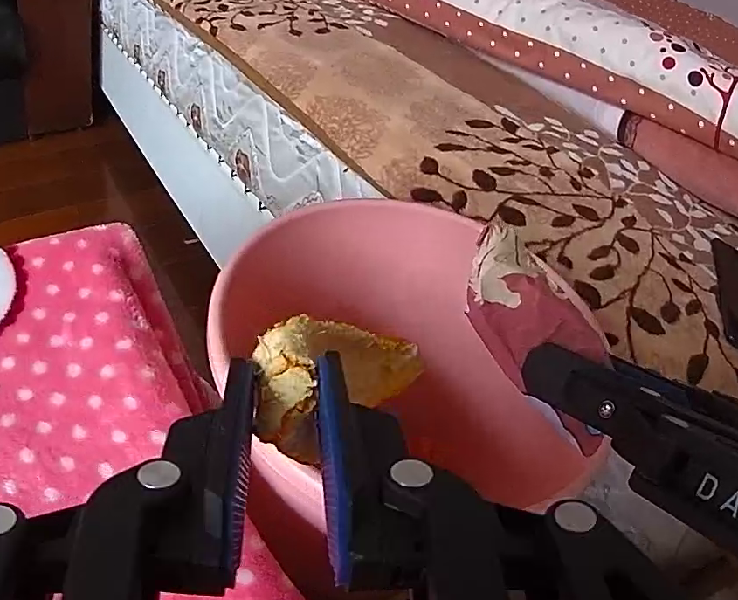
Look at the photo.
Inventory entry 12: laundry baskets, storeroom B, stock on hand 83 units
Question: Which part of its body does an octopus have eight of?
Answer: An octopus has eight arms.

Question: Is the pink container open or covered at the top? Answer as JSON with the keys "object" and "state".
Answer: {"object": "pink container", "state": "open"}

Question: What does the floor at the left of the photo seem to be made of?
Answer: It seems to be made of dark reddish-brown wood.

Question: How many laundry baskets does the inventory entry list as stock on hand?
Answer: The entry lists 83 units of laundry baskets on hand.

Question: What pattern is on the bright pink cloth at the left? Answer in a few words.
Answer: White polka dots

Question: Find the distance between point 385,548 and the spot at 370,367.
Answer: Approximately 7.5 centimetres

